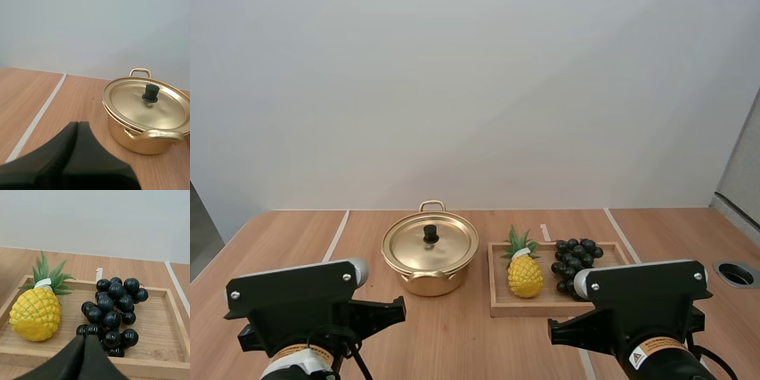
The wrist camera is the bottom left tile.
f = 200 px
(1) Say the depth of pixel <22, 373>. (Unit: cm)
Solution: 22.6cm
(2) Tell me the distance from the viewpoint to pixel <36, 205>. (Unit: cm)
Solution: 43.3cm
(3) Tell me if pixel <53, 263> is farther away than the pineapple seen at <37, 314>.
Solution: yep
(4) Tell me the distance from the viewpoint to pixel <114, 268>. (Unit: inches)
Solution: 17.4in
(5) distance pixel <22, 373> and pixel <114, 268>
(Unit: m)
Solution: 0.288m
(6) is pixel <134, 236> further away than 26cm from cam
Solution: yep
